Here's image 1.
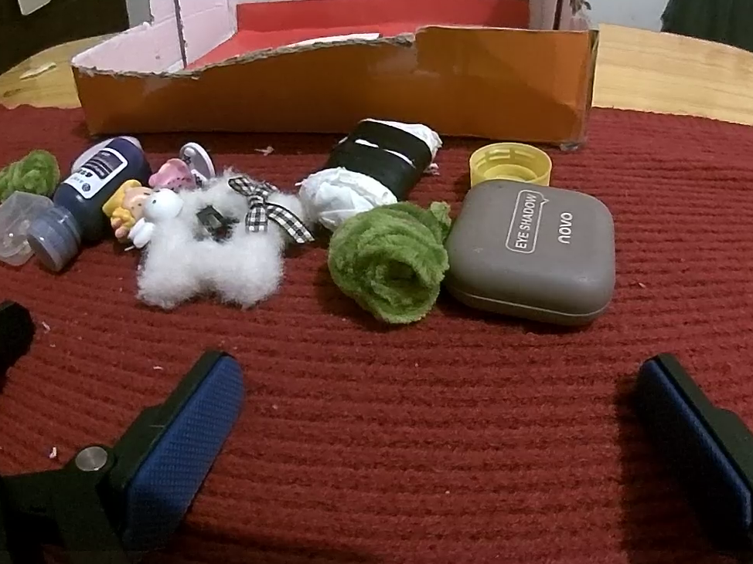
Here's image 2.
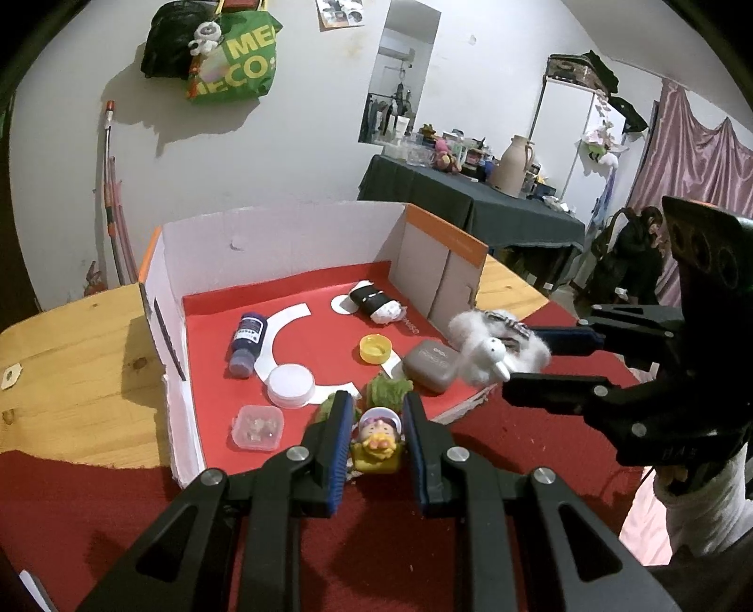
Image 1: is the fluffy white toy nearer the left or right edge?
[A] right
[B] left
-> B
